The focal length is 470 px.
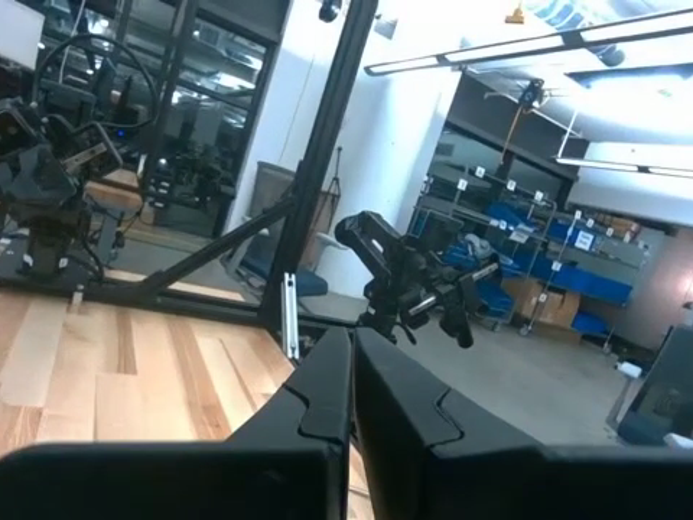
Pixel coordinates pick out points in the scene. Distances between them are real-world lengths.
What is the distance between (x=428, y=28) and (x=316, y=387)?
4.28m

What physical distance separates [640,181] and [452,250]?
16.776 feet

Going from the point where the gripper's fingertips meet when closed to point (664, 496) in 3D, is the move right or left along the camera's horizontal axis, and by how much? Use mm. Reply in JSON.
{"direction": "right", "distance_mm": 22}

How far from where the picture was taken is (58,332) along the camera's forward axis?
55.1cm

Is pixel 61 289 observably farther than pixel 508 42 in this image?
No

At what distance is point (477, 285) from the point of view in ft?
2.65

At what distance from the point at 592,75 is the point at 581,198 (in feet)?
4.92

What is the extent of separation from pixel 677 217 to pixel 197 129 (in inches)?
189.76

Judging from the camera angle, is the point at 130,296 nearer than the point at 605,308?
Yes

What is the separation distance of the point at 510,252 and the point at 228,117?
325.3 cm

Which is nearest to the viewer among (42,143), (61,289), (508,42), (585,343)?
(42,143)

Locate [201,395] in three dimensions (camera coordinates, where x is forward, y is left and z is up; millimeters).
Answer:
(526, 167, -155)

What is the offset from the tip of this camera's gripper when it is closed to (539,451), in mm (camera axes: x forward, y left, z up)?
(-70, -13, 4)

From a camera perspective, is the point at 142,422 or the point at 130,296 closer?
the point at 142,422

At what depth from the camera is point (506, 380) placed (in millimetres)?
3613

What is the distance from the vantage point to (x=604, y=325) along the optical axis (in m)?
5.39

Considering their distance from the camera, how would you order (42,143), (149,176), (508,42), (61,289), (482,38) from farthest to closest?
1. (482,38)
2. (508,42)
3. (149,176)
4. (61,289)
5. (42,143)

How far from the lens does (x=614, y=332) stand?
17.588 feet

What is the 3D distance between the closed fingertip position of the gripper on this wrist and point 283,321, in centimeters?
66.8

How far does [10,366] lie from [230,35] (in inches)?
176.77

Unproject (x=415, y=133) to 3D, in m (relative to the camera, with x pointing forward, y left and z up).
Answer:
(4.248, -0.604, 1.130)

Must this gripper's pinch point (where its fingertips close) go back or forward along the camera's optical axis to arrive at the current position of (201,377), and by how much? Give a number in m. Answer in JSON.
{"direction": "forward", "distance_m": 0.454}

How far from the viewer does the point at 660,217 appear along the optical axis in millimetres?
4946

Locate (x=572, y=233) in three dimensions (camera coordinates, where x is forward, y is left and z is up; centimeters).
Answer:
(521.5, -243.6, 28.7)

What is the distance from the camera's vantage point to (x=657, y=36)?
7.613 feet

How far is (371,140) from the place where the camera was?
438.9 centimetres

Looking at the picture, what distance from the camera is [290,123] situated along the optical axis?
4.22 meters
